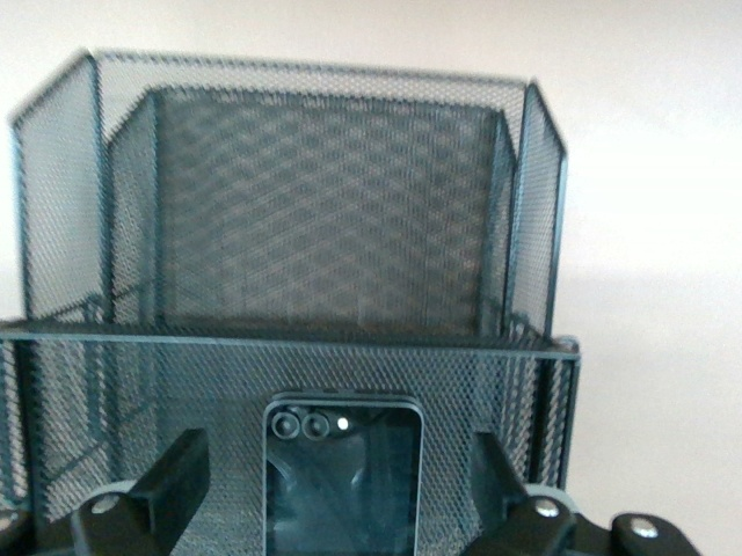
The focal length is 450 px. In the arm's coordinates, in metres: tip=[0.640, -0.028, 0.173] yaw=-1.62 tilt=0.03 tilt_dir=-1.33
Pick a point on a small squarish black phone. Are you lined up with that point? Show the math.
Small squarish black phone: pixel (343, 452)
Going straight down, the gripper lands at: (346, 405)
Error right in the image ≈ -0.001 m
Error up in the image ≈ -0.022 m
Image right, in the arm's axes = (cos(yaw), sin(yaw)) = (cos(-1.62), sin(-1.62)) = (-0.049, -0.999)
Image up, in the arm's axes = (-sin(yaw), cos(yaw)) = (0.999, -0.049)
Move = error right · image right + error up · image up = -0.001 · (-0.049, -0.999) + (-0.022) · (0.999, -0.049) = (-0.022, 0.002) m
Goal = tip + move = (0.640, -0.028) + (-0.022, 0.002) = (0.618, -0.026) m
Length of the move = √((-0.022)² + 0.002²) = 0.022 m
Lined up (within 0.02 m)? 0.022 ≥ 0.02, so no
